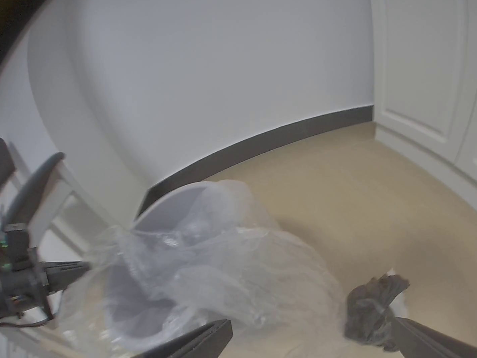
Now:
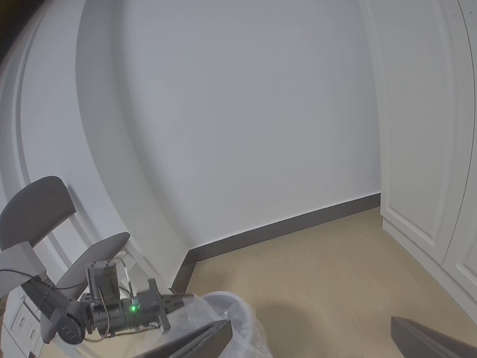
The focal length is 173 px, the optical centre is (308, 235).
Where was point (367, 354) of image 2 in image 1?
[394, 263]
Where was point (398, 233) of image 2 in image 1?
[396, 139]
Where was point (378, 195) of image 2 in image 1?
[369, 107]
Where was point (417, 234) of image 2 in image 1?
[423, 133]
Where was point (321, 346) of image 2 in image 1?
[334, 261]
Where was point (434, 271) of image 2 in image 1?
[444, 174]
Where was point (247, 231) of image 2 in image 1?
[215, 153]
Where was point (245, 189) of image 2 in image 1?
[210, 97]
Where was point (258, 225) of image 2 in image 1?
[228, 143]
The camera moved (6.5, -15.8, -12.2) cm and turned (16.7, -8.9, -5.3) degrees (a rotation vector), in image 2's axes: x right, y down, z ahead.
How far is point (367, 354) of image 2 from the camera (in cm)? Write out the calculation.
Same point in image 1: (394, 263)
Lens distortion: too large to triangulate
Depth by eye ≈ 41.2 cm
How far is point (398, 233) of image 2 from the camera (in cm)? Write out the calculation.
Same point in image 1: (396, 139)
Lens distortion: too large to triangulate
Depth by eye ≈ 72.8 cm
